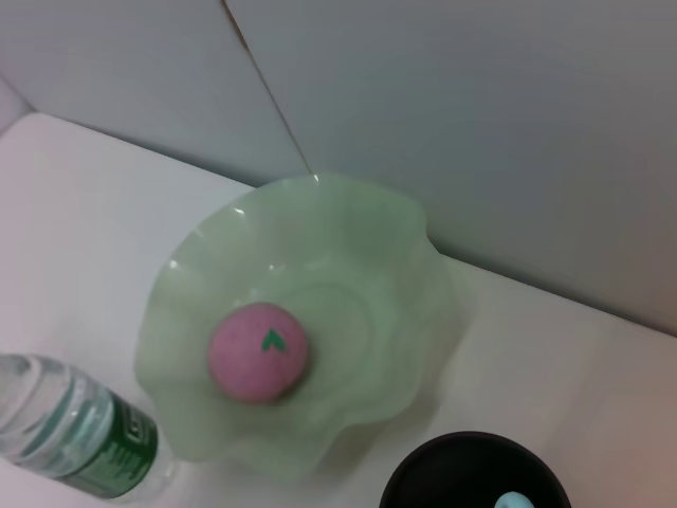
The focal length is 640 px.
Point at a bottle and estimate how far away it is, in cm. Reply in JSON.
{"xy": [69, 431], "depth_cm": 35.0}
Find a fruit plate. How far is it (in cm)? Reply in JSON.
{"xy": [334, 249], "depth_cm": 48.6}
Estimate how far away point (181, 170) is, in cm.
60.2
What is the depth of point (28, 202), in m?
0.638
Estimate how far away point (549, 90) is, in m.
0.302
